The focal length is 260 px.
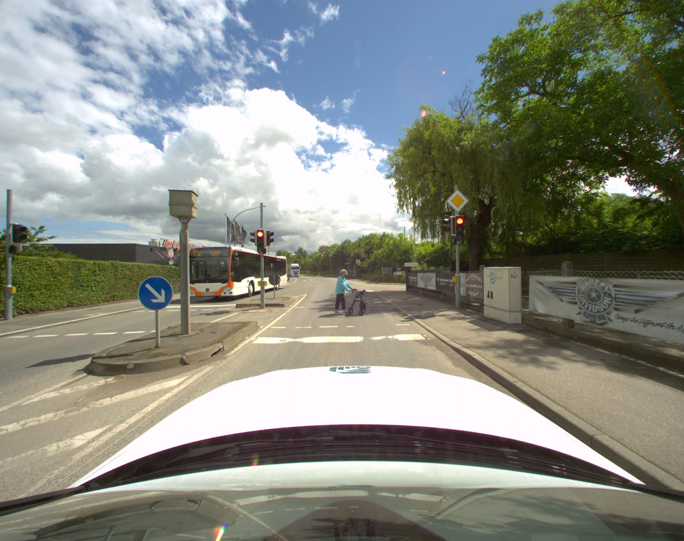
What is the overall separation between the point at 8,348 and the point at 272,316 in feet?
18.6

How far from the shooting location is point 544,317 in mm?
6491

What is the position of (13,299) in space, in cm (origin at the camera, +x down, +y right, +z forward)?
(101, -1102, 846)

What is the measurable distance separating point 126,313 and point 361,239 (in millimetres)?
43522

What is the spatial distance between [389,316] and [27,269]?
12794 mm

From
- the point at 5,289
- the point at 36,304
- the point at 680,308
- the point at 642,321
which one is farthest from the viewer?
the point at 36,304

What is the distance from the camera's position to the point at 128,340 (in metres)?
5.87

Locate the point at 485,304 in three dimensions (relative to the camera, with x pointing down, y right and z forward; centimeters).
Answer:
(100, 390, 719)

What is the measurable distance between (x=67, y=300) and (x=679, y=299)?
17276 millimetres

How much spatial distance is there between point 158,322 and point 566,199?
77.2 feet

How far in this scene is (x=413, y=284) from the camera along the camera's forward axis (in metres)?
15.7

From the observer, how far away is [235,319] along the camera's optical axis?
8042mm

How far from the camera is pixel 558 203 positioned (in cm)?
1764

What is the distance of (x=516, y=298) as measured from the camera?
6178 millimetres

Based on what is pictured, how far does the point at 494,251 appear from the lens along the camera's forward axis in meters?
20.2

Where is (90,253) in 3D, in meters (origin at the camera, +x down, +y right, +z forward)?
(-1.45, -24.69, 24.62)

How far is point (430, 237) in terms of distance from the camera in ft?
65.4

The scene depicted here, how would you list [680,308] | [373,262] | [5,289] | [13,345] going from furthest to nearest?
[373,262], [5,289], [13,345], [680,308]

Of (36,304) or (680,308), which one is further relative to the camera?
(36,304)

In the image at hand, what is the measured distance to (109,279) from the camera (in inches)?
489

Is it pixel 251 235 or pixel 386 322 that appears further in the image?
pixel 251 235

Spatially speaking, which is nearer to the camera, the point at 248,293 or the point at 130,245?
the point at 248,293

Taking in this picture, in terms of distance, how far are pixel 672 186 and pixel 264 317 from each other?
16.9 m
